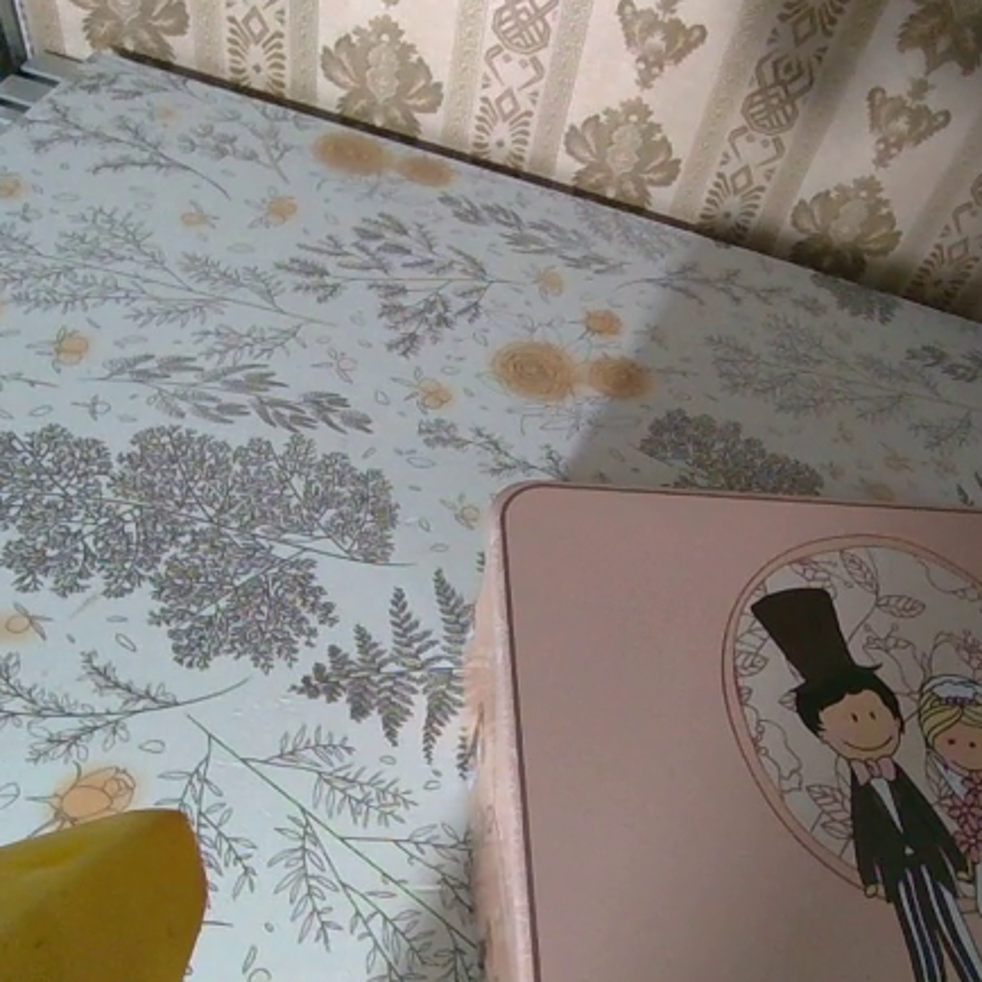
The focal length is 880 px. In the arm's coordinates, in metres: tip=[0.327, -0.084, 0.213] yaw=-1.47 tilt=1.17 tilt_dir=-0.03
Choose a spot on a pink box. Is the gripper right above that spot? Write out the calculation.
Pink box: at (736, 867)
Where the gripper would land: below the image
Offset right in the image ≈ 0.059 m
Offset up in the image ≈ 0.039 m
Image right, in the arm's axes = (cos(yaw), sin(yaw)) = (cos(-1.47), sin(-1.47)) = (0.101, -0.995)
Image up, in the arm's axes = (-sin(yaw), cos(yaw)) = (0.995, 0.101)
Move = offset right · image right + offset up · image up = 0.059 · (0.101, -0.995) + 0.039 · (0.995, 0.101) = (0.045, -0.055) m
New position = tip + move = (0.327, -0.084) + (0.045, -0.055) = (0.372, -0.139) m
Length of the move = √(0.045² + (-0.055)²) = 0.071 m
Lined up (within 0.02 m)? 0.071 ≥ 0.02, so no
